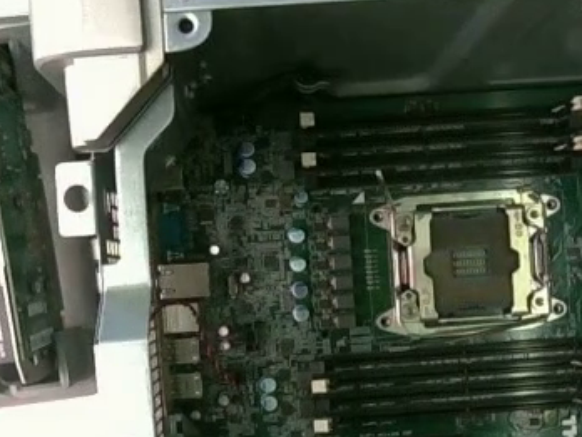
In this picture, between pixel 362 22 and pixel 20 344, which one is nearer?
pixel 362 22

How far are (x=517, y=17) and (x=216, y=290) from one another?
0.191m

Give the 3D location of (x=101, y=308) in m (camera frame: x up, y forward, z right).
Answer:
(-0.029, 0.209, -0.061)

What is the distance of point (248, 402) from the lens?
345 mm

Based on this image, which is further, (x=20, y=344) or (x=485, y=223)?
(x=485, y=223)

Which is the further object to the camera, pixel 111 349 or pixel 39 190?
pixel 39 190

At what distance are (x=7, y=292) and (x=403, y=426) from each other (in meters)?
0.212

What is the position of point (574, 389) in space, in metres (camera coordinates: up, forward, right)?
(-0.092, 0.350, 0.152)

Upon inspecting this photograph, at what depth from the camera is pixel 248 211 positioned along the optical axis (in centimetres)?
35.5

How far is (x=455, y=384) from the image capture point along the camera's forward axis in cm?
34.9

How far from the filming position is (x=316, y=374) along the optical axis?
1.083ft

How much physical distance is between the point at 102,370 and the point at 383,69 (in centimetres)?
20.6

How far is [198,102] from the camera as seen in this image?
336 millimetres

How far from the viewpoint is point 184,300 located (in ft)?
1.056

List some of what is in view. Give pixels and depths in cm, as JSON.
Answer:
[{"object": "processor socket", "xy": [465, 263], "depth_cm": 35.5}]

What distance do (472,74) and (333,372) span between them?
0.550 feet

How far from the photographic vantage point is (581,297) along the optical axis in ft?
1.178

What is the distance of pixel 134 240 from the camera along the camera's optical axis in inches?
8.53
